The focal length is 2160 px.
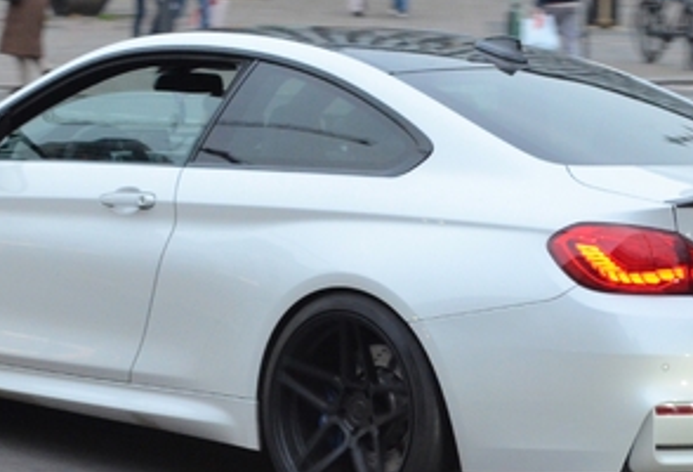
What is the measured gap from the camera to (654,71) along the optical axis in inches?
1074

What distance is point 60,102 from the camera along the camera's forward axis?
707cm

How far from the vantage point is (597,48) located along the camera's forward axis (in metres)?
30.3

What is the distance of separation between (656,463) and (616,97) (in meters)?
1.43

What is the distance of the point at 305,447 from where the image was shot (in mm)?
6147

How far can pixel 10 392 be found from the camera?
271 inches

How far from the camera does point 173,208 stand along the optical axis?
6.46m

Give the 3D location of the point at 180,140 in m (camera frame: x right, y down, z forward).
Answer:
(-0.51, -0.29, 6.65)

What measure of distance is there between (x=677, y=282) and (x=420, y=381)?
0.73m

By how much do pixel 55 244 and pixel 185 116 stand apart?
1.87 feet

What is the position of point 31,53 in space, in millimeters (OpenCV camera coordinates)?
(-3102, -1801, 21225)

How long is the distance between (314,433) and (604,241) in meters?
1.06

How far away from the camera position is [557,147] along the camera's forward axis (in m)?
6.09

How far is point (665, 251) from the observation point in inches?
221

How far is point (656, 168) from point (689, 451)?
0.83 metres

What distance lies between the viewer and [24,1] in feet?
69.6

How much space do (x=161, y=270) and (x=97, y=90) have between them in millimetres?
822

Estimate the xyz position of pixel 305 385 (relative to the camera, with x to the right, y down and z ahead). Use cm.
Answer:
(-12, 42, 612)
